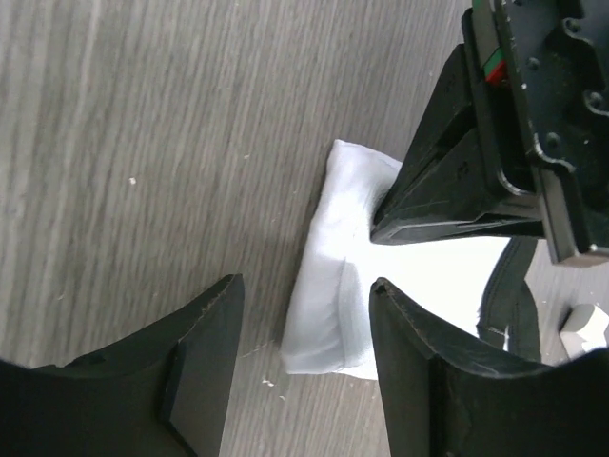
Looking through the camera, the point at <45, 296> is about 0.118m away.
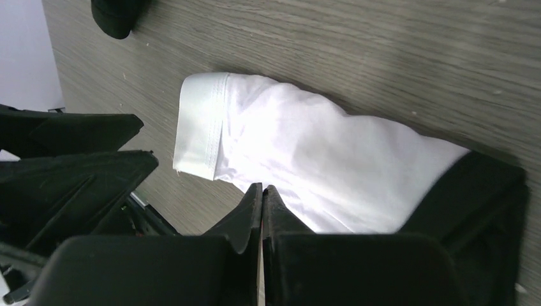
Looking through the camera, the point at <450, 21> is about 0.117m away.
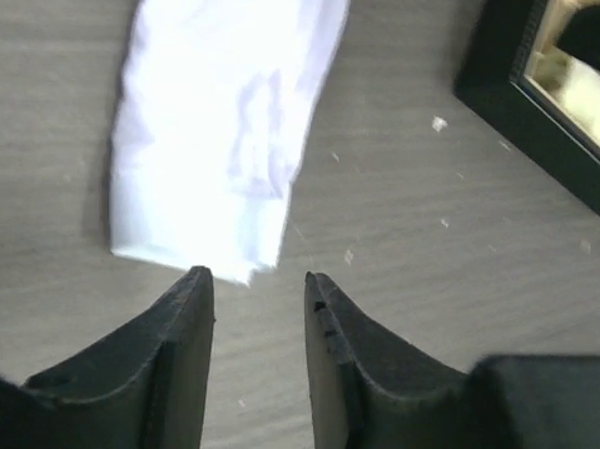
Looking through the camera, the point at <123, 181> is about 0.222m away.
